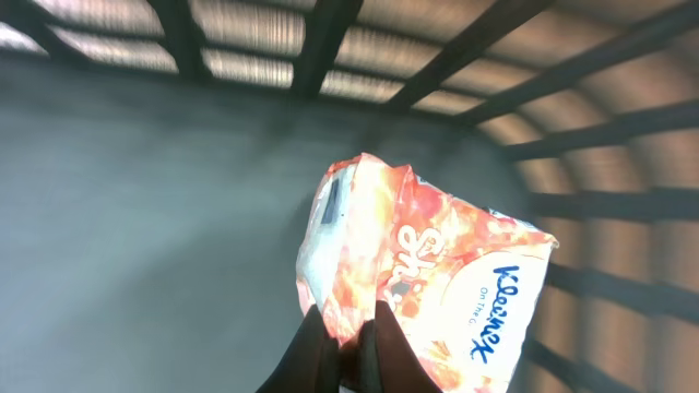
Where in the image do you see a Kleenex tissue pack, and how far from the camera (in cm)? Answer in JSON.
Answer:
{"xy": [425, 272], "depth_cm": 11.8}

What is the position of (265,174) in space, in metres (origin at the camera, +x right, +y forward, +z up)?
(-0.031, 0.128, 0.008)

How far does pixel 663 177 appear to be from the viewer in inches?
3.97

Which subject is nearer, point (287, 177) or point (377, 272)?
point (377, 272)

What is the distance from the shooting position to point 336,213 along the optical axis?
8.7 centimetres

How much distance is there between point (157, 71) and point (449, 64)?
0.089 m

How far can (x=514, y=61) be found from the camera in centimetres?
9.3

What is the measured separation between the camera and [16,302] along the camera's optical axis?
0.109 metres

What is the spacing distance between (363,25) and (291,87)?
0.043 metres

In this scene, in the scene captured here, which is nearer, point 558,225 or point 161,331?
point 161,331

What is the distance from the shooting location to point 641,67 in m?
0.084

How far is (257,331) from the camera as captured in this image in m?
0.126

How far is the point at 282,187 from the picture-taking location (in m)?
0.129

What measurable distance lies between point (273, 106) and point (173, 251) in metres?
0.061

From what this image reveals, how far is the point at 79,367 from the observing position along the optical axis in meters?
0.112

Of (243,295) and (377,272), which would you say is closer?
(377,272)

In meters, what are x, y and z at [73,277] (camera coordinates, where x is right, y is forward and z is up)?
(-0.089, 0.112, -0.026)

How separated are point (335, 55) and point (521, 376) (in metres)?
0.148
